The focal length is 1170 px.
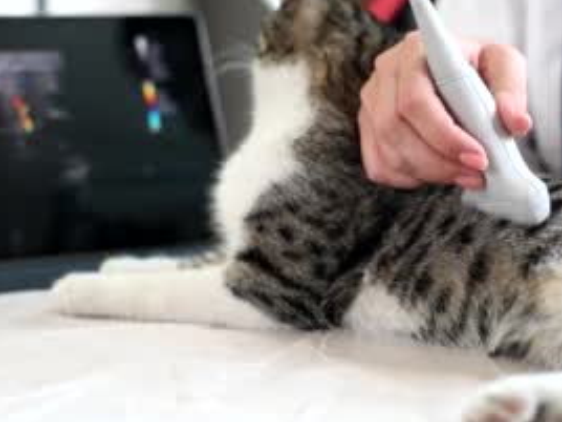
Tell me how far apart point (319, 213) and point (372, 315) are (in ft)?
0.44

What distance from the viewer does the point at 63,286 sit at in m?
0.90

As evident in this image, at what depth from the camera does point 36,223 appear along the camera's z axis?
108 centimetres

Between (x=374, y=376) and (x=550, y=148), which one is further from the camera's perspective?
(x=550, y=148)

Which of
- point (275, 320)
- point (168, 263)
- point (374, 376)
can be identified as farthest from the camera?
point (168, 263)

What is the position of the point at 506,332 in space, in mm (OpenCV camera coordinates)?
(156, 84, 802)

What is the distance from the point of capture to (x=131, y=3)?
2.38 metres

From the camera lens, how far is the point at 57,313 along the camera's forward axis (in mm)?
899

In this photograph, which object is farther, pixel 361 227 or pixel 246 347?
pixel 361 227

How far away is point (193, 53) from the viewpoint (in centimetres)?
120

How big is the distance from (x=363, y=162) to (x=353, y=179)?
0.06 m

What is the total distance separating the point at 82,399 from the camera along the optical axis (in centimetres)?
68

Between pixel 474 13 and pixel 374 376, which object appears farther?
pixel 474 13

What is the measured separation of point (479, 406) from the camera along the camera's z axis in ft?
1.93

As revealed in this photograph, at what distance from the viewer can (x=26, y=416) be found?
65 centimetres

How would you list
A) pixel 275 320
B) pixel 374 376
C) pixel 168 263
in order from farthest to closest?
1. pixel 168 263
2. pixel 275 320
3. pixel 374 376

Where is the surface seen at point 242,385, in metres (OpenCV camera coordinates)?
(-0.02, 0.10, 0.70)

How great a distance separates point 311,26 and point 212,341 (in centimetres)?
43

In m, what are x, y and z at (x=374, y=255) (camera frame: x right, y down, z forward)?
(0.08, 0.04, 0.95)

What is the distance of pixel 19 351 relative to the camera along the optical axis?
78cm

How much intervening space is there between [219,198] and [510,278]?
1.11ft

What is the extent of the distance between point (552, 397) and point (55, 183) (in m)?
0.61

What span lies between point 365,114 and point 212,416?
1.03 feet
